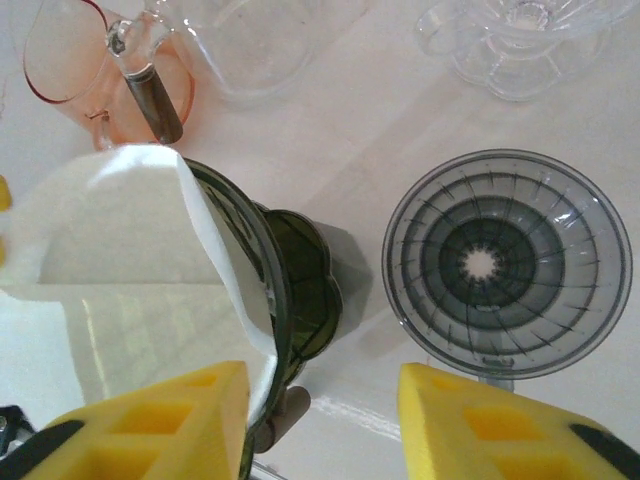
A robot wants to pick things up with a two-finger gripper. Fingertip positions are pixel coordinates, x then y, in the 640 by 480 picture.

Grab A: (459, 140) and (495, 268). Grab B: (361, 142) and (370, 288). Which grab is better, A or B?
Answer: A

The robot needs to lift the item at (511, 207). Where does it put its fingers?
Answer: [[369, 287], [481, 267]]

